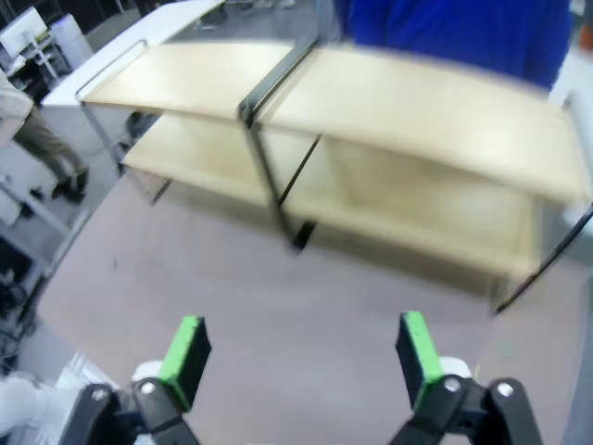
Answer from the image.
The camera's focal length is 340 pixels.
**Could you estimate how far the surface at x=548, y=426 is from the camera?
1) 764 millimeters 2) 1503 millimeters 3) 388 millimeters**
3)

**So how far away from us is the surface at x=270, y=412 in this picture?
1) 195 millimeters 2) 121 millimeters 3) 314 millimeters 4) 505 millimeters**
4)

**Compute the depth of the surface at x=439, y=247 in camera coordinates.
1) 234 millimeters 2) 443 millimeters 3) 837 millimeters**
2)

